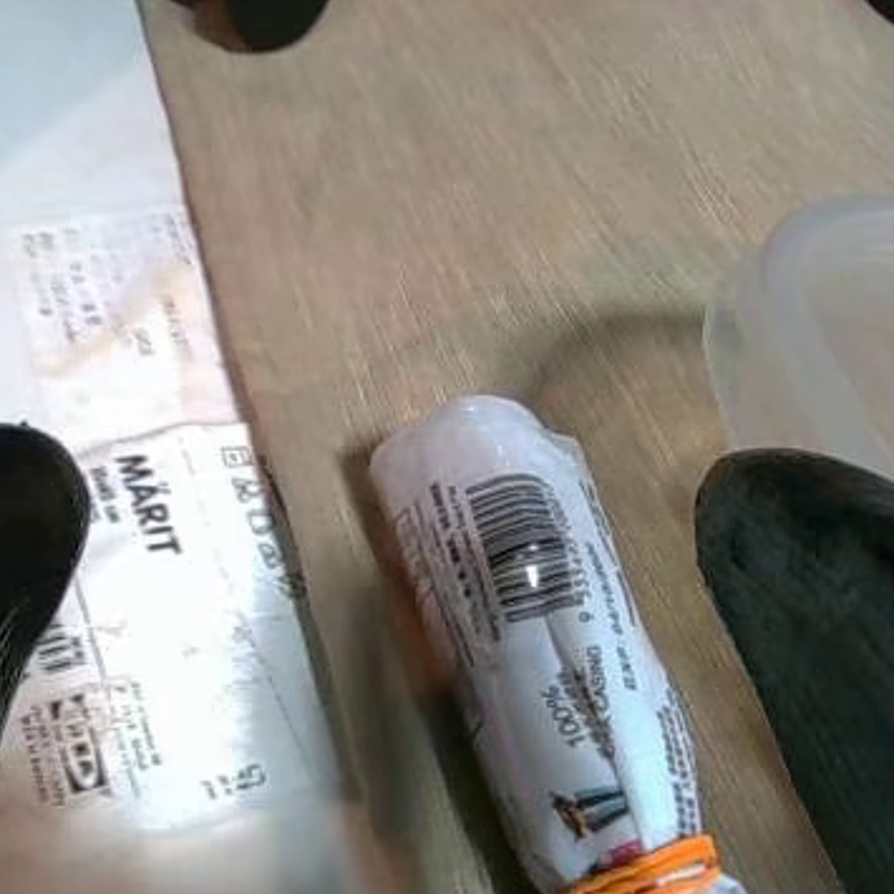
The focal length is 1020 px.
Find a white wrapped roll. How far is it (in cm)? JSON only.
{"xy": [570, 673], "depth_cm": 15.1}
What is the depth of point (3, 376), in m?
0.226
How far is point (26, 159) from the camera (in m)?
0.290
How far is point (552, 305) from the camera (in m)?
0.256
